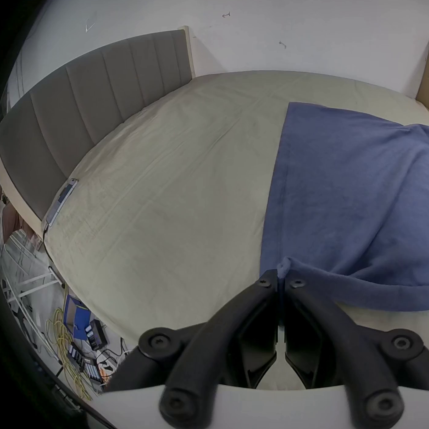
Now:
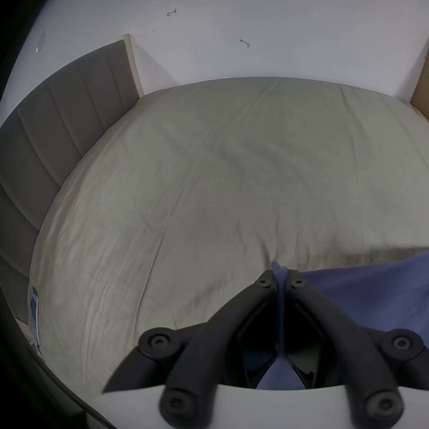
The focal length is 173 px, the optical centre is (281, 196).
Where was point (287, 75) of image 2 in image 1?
[314, 71]
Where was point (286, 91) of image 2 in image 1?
[313, 79]
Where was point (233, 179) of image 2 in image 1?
[283, 104]
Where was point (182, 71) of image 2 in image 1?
[231, 61]
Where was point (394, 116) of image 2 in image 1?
[394, 99]
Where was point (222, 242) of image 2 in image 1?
[278, 120]
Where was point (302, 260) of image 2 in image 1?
[324, 129]
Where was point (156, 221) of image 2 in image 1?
[234, 115]
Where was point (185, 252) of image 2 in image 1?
[255, 123]
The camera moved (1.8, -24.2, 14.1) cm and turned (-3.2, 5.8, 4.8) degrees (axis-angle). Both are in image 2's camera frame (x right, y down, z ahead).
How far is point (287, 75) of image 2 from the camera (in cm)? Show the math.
Match in image 1: (314, 71)
Lens distortion: too large to triangulate
Depth ≈ 68.3 cm
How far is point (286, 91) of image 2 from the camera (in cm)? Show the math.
Match in image 1: (313, 79)
Lens distortion: too large to triangulate
Depth ≈ 53.3 cm
